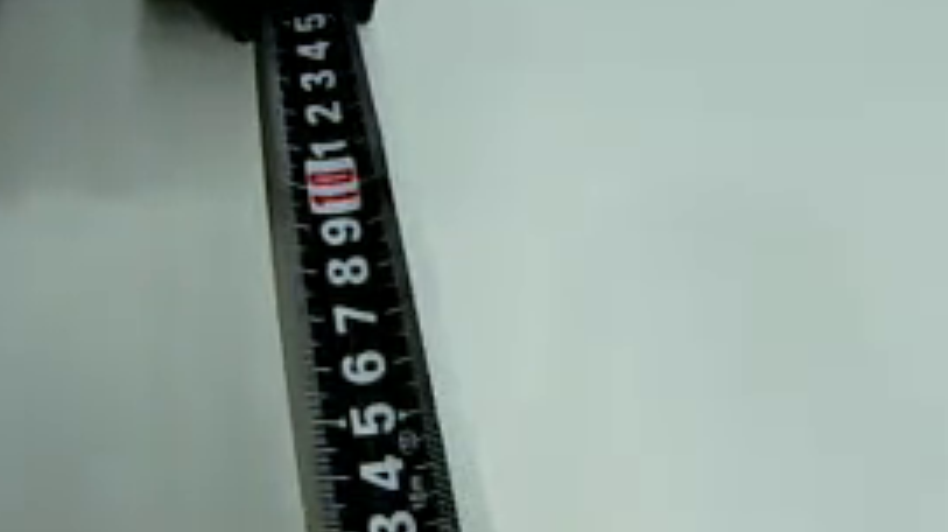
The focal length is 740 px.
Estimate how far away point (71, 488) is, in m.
0.135
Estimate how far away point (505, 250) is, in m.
0.156
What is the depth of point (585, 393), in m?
0.143
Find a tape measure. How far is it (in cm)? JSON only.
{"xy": [372, 460], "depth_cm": 11.9}
